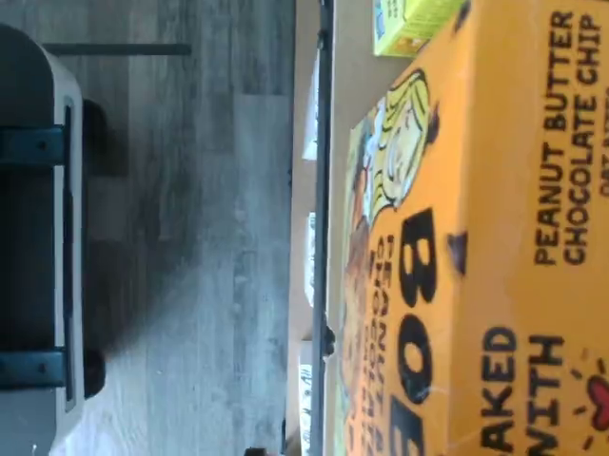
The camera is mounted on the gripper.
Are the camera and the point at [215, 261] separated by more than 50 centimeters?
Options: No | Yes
Yes
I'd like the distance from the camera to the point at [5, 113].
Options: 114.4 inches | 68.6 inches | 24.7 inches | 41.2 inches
24.7 inches
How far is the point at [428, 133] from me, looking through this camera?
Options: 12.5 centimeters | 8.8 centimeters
12.5 centimeters
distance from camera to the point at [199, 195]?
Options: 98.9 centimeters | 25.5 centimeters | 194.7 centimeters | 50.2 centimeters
98.9 centimeters
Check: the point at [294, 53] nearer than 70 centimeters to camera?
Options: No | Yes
No
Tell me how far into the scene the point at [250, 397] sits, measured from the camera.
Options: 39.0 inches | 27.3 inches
39.0 inches
